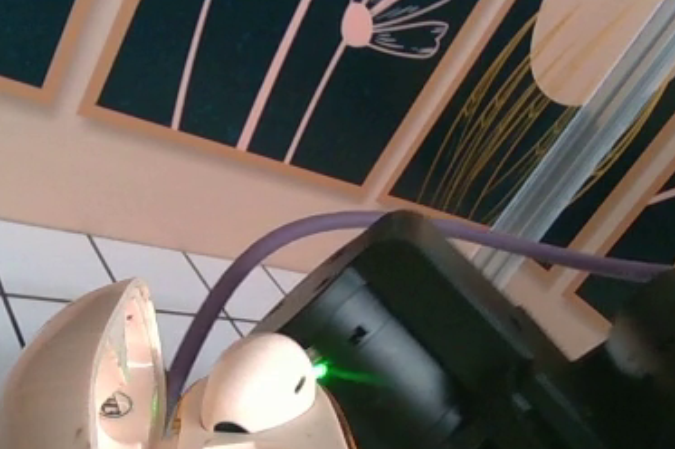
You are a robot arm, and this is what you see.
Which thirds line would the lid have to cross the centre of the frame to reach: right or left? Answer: Right.
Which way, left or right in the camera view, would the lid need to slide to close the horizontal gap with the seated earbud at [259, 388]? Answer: Right.
